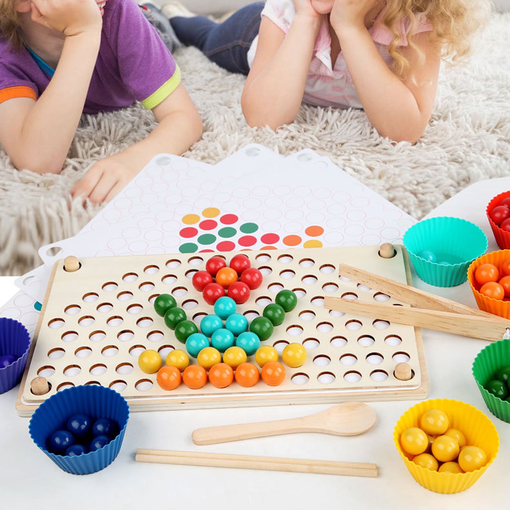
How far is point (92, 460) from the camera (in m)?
0.458
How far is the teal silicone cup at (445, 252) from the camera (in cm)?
61.4
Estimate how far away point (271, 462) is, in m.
0.439
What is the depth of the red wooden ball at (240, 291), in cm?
56.0
